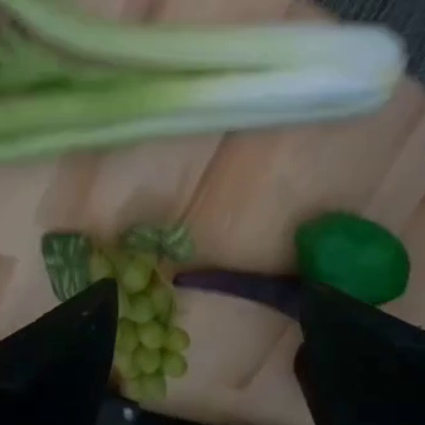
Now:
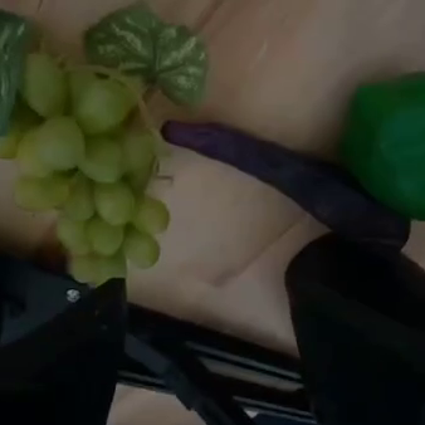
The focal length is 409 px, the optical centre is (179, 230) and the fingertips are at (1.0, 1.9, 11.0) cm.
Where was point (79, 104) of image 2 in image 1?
[122, 277]
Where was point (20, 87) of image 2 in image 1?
[87, 277]
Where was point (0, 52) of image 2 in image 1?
[71, 257]
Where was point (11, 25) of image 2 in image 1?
[74, 238]
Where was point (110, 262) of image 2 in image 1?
[152, 377]
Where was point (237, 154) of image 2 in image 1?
[226, 285]
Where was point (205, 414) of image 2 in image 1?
out of view
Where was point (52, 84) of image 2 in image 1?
[105, 272]
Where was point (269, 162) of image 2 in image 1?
[251, 286]
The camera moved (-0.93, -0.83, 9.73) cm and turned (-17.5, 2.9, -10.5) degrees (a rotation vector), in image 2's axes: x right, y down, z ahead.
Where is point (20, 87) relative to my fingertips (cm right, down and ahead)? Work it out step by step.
Same point in image 1: (87, 277)
Lens distortion: small
With the camera's turn undone = (87, 277) rotated by (17.5, -2.9, 10.5) degrees = (67, 131)
Parallax in x = 67 - 20 = 47 px
Pixels from centre = 67 - 179 = -112 px
Depth = (focal length × move right - pixels from centre × move ahead) / parallax = (409 × (-0.93) - (-112) × 9.73) / 47 = (-380.37 - (-1089.76)) / 47 = 709.39 / 47 = 15.1 cm
Right of the camera = (x - centre x) × depth / focal length = (20 - 179) × 15.1 / 409 = -5.9 cm
Down from the camera = (y - centre y) × depth / focal length = (87 - 230) × 15.1 / 409 = -5.3 cm
Offset = (right, down, depth) - fingertips = (-5.9, -5.3, 15.1) - (1.0, 1.9, 11.0) = (-6.9, -7.2, 4.1) cm
If I closed now, would that point be between the fingertips? no
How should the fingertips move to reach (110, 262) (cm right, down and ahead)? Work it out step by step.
Same point in image 1: (152, 377)
Lens distortion: small
With the camera's turn undone = (152, 377) rotated by (17.5, -2.9, 10.5) degrees = (119, 239)
Parallax in y = 239 - 262 = -23 px
Pixels from centre = 239 - 230 = 9 px
Depth = (focal length × move down - pixels from centre × move ahead) / parallax = (409 × (-0.83) - 9 × 9.73) / (-23) = (-339.47 - 87.57) / (-23) = -427.04 / (-23) = 18.6 cm
Right of the camera = (x - centre x) × depth / focal length = (110 - 179) × 18.6 / 409 = -3.1 cm
Down from the camera = (y - centre y) × depth / focal length = (262 - 230) × 18.6 / 409 = 1.5 cm
Offset = (right, down, depth) - fingertips = (-3.1, 1.5, 18.6) - (1.0, 1.9, 11.0) = (-4.1, -0.4, 7.6) cm
If I closed now, would that point be between the fingertips? no
